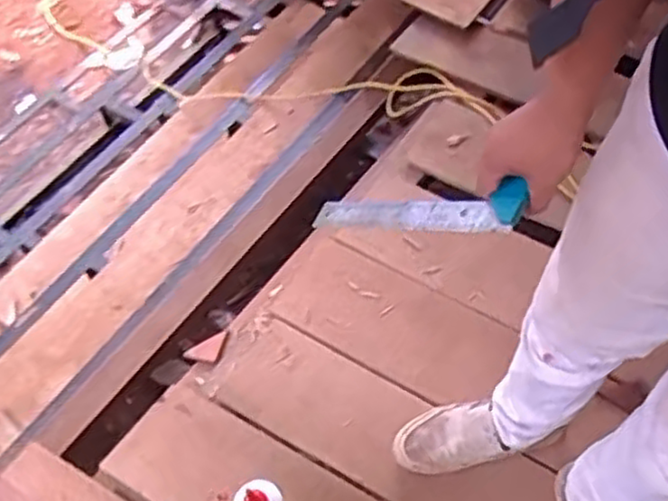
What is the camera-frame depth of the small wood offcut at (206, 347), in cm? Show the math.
Edges: (183, 357), (228, 333)
True size across the line of sight ≈ 9.9 cm
Size in pixels = √((228 - 183)² + (357 - 333)²) = 51 px
Focal length ≈ 720 px
Depth = focal length × true size / size in pixels = 720 × 9.9 / 51 = 139.8 cm
